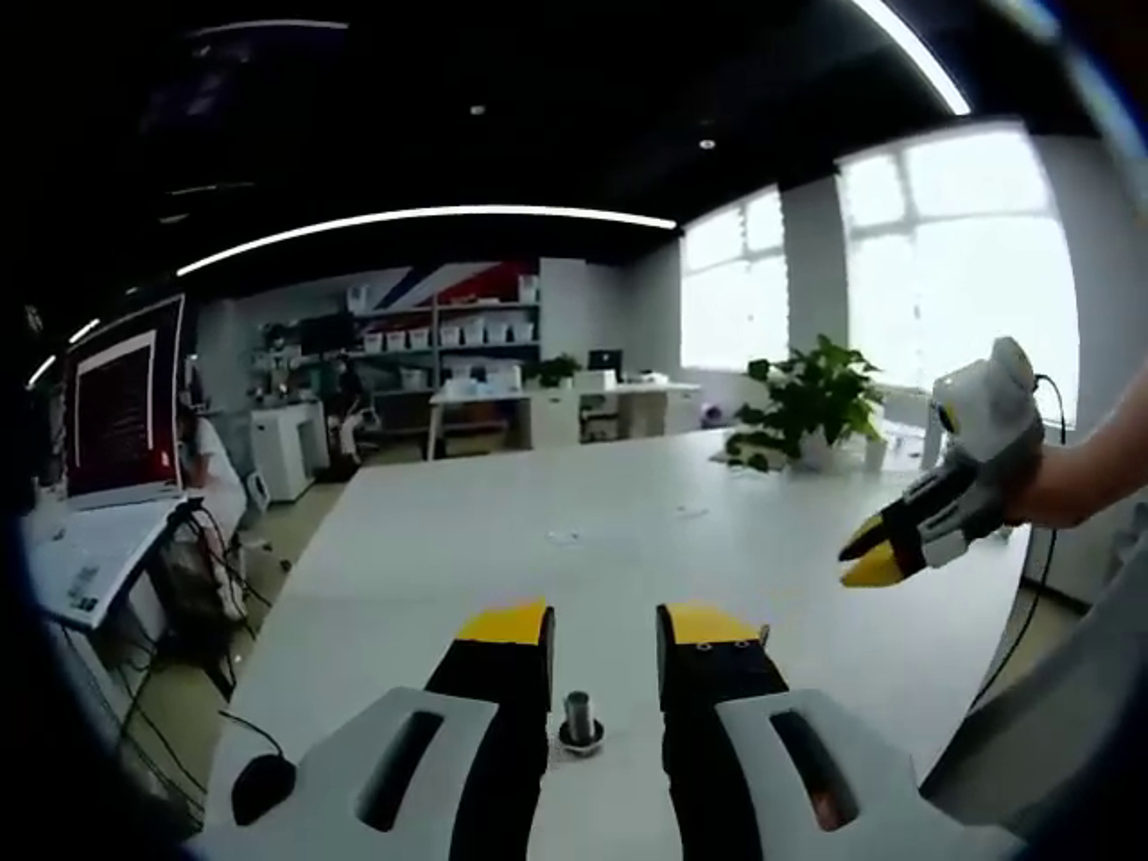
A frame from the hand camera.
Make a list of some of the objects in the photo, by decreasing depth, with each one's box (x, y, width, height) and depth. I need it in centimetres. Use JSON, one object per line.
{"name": "white storage bin", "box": [518, 274, 22, 31], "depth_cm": 550.5}
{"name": "white storage bin", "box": [486, 321, 25, 23], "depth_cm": 546.9}
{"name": "white storage bin", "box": [463, 317, 23, 29], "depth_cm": 535.5}
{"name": "white storage bin", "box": [439, 325, 22, 23], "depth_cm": 525.6}
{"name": "white storage bin", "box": [400, 368, 29, 23], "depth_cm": 521.9}
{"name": "white storage bin", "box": [386, 330, 21, 22], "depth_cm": 505.1}
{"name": "computer monitor", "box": [587, 350, 35, 27], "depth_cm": 399.3}
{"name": "green potted plant", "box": [524, 353, 57, 34], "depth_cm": 358.0}
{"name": "white desk", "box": [427, 382, 274, 79], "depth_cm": 337.3}
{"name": "computer monitor", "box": [300, 312, 55, 43], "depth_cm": 330.2}
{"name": "white cabinet", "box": [664, 389, 37, 47], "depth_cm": 326.1}
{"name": "white cabinet", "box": [529, 389, 52, 59], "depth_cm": 316.4}
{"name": "white desk", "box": [251, 402, 79, 100], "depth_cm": 261.9}
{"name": "green potted plant", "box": [726, 335, 157, 137], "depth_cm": 86.9}
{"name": "white desk", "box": [231, 430, 797, 431], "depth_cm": 62.1}

